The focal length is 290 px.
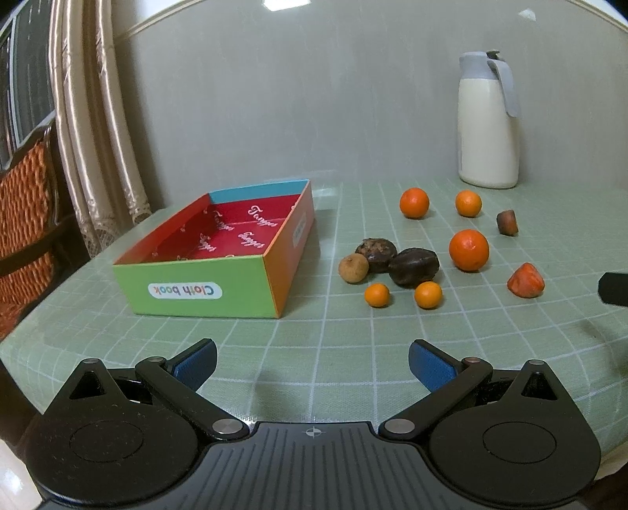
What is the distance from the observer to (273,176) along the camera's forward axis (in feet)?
2.10

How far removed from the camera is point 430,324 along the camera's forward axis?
0.651 feet

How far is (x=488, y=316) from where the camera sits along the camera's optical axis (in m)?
0.19

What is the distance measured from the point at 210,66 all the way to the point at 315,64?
24.4 centimetres

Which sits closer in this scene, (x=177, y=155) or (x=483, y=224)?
(x=483, y=224)

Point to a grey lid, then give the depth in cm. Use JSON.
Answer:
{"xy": [475, 66], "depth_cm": 36.1}

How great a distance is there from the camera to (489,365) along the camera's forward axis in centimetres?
8.4

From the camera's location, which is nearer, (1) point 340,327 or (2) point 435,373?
(2) point 435,373

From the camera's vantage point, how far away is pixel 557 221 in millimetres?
310

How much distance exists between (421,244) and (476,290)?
10.1 cm

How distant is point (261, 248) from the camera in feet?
1.15

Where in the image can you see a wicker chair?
(24, 220)

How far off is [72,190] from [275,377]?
28.87 inches

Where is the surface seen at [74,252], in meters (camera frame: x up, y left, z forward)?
(0.052, 0.666, 0.620)

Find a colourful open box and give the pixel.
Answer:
(219, 250)

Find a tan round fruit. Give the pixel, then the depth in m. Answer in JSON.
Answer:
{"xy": [354, 267], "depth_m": 0.250}

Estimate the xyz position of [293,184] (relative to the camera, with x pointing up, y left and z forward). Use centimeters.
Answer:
(12.1, 2.7, 40.1)

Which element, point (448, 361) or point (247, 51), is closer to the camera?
point (448, 361)

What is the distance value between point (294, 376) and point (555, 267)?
10.76 inches

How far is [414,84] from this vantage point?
490 millimetres

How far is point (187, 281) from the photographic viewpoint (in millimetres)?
221
